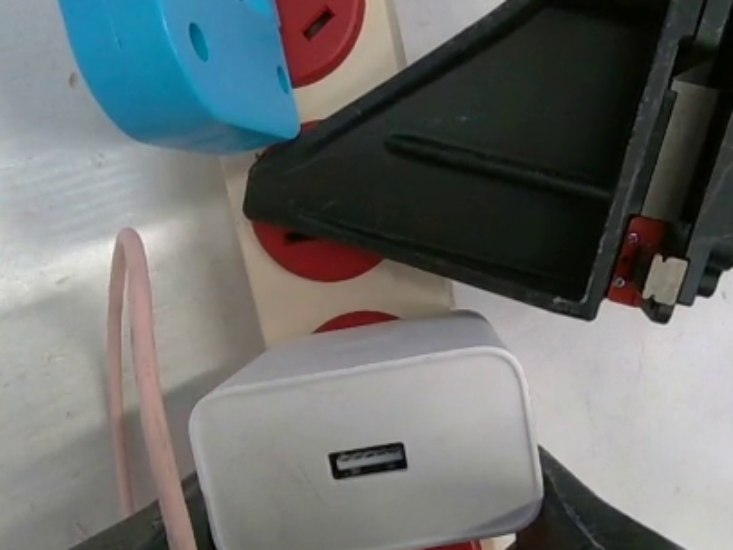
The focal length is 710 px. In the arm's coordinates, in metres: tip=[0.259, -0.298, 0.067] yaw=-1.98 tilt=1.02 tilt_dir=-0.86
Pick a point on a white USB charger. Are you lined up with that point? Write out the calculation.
White USB charger: at (366, 442)
Going straight down, the gripper lands at: (271, 435)
Offset right in the image ≈ -0.025 m, after correcting for the viewing angle (in raw pixels, the point is right of the landing spot)
Offset up in the image ≈ 0.007 m
Image right, in the arm's axes = (cos(yaw), sin(yaw)) = (cos(-1.98), sin(-1.98)) = (-0.398, -0.917)
Image up, in the arm's axes = (-sin(yaw), cos(yaw)) = (0.917, -0.398)
Move = offset right · image right + offset up · image up = -0.025 · (-0.398, -0.917) + 0.007 · (0.917, -0.398) = (0.016, 0.020) m
Goal = tip + move = (0.259, -0.298) + (0.016, 0.020) = (0.275, -0.278) m
Length of the move = √(0.016² + 0.020²) = 0.026 m
Lined up (within 0.02 m)? 0.026 ≥ 0.02, so no
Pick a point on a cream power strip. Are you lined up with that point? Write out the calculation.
Cream power strip: at (314, 284)
Going straight down, the gripper lands at: (271, 435)
Offset right in the image ≈ -0.006 m, after correcting for the viewing angle (in raw pixels, the point is right of the landing spot)
Offset up in the image ≈ 0.038 m
Image right, in the arm's axes = (cos(yaw), sin(yaw)) = (cos(-1.98), sin(-1.98)) = (-0.398, -0.917)
Image up, in the arm's axes = (-sin(yaw), cos(yaw)) = (0.917, -0.398)
Move = offset right · image right + offset up · image up = -0.006 · (-0.398, -0.917) + 0.038 · (0.917, -0.398) = (0.037, -0.010) m
Goal = tip + move = (0.259, -0.298) + (0.037, -0.010) = (0.296, -0.308) m
Length of the move = √(0.037² + (-0.010)²) = 0.038 m
Lined up (within 0.02 m)? 0.038 ≥ 0.02, so no
